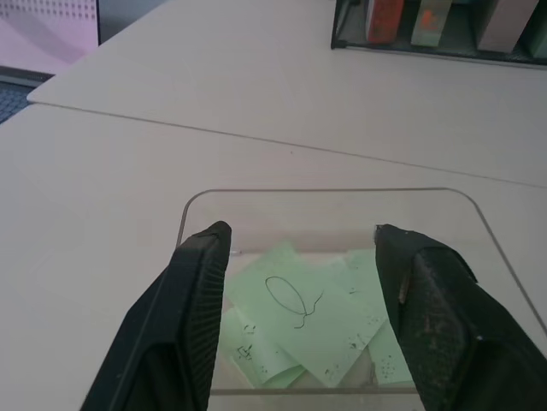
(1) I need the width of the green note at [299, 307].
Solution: 4.6 cm.
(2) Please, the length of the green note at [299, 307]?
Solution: 7.6 cm.
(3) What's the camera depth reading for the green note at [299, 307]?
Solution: 18.5 cm.
